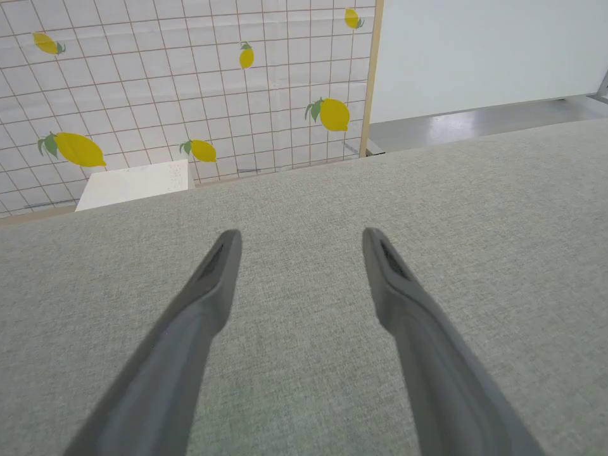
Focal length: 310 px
> Checking: how far is the spot at (130, 205) from my camera right now?
24.4 centimetres.
> Range to the spot at (27, 417)?
11.8 centimetres.
> Please report the distance between the lens and the spot at (68, 370).
13.3 centimetres.
